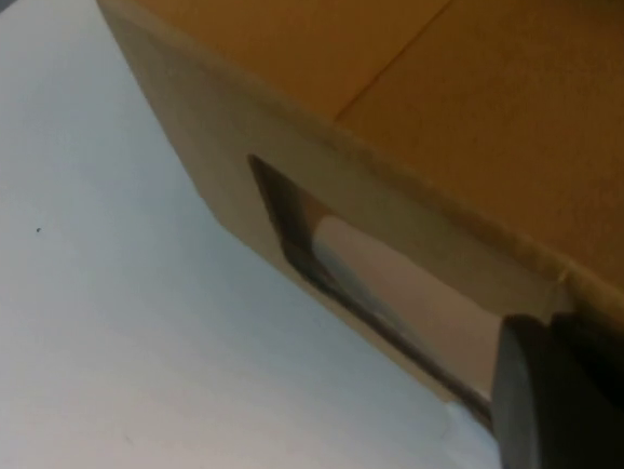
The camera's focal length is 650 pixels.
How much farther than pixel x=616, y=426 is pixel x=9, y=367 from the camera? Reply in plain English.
Along the optical axis, pixel x=9, y=367 lies beyond pixel x=616, y=426 by 307 millimeters.
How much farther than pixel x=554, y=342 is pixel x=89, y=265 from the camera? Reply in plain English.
Along the optical axis, pixel x=89, y=265 lies beyond pixel x=554, y=342 by 316 millimeters.
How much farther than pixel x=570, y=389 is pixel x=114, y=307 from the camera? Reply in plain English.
Along the optical axis, pixel x=114, y=307 lies beyond pixel x=570, y=389 by 316 millimeters.
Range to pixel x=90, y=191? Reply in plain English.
The range from the camera to pixel x=90, y=191 is 446 millimeters.
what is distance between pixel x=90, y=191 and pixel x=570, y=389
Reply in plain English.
Pixel x=90, y=191 and pixel x=570, y=389 sit about 413 millimeters from each other.
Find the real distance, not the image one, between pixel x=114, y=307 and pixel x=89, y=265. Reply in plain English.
distance from pixel x=114, y=307 to pixel x=89, y=265 is roughly 38 millimeters
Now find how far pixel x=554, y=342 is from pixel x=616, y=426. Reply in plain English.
From pixel x=616, y=426 to pixel x=554, y=342 it is 31 millimeters.
